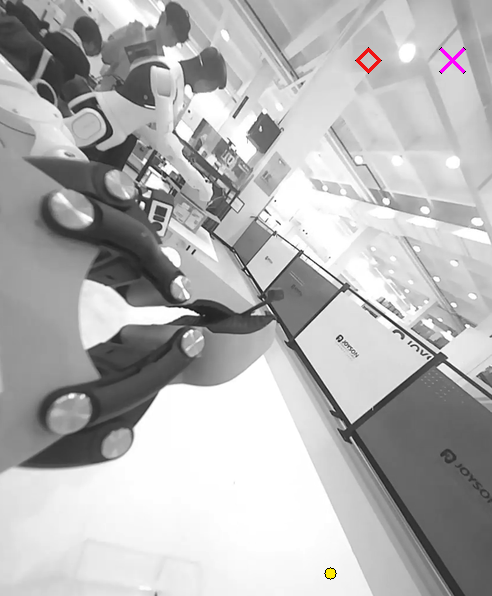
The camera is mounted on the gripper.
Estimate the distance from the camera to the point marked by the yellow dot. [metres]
0.30 meters
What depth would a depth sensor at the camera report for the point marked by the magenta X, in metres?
4.53 meters
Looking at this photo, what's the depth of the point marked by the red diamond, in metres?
4.66 meters
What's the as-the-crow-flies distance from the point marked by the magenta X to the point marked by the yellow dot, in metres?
6.78 meters
